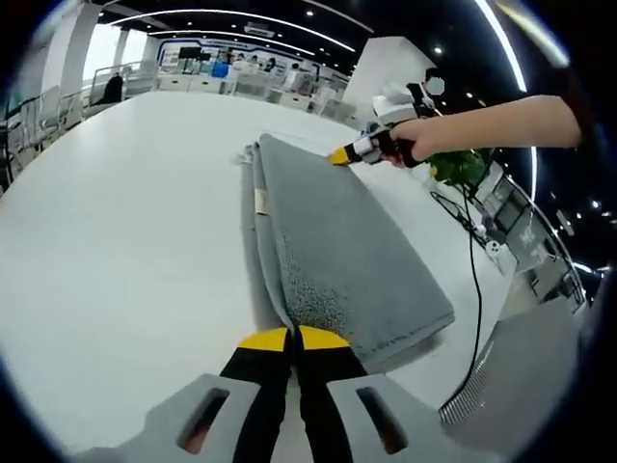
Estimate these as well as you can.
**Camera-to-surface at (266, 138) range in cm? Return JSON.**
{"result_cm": 31.3}

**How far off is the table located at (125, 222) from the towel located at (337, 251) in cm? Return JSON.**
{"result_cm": 19.3}

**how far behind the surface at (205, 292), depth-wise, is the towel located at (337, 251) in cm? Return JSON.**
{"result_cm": 4.9}

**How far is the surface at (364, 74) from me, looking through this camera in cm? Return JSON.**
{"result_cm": 274.8}

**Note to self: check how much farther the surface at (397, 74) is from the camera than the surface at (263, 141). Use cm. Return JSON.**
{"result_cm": 199.3}

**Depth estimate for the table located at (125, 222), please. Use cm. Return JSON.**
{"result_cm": 13.2}

